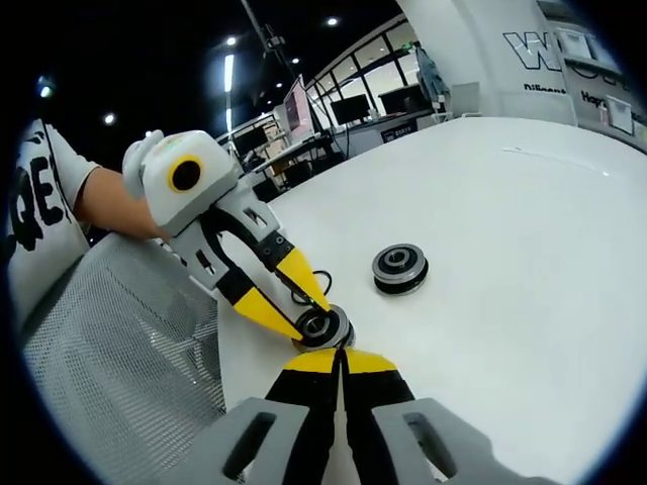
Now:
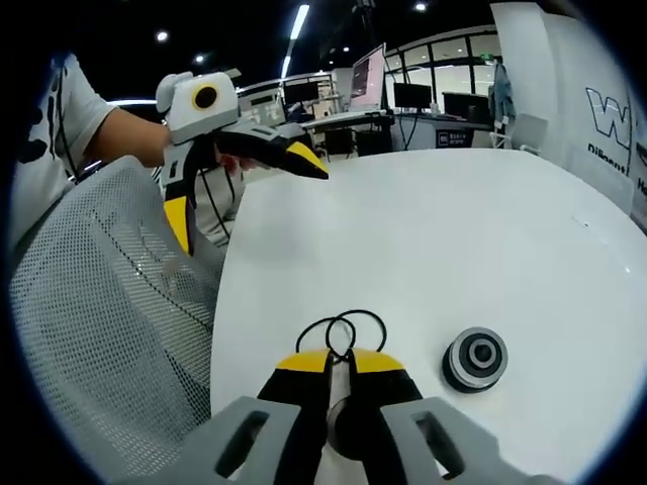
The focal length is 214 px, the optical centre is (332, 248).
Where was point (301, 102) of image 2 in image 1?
[253, 149]
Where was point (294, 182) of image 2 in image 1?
hidden
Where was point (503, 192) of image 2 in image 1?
[430, 158]
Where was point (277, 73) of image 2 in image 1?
[222, 128]
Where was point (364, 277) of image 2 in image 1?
[314, 253]
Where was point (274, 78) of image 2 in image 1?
[222, 133]
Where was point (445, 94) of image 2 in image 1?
[381, 96]
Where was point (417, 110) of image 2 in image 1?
[360, 121]
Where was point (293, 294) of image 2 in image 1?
[268, 281]
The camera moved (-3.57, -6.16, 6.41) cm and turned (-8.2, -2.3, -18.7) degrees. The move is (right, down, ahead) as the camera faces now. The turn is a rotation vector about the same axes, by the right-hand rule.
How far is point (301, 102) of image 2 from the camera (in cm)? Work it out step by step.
Match in image 1: (253, 149)
Lens distortion: too large to triangulate
Depth by eye ≈ 275.6 cm
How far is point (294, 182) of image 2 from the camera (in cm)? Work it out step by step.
Match in image 1: hidden, so can't triangulate
Depth by eye ≈ 43.6 cm
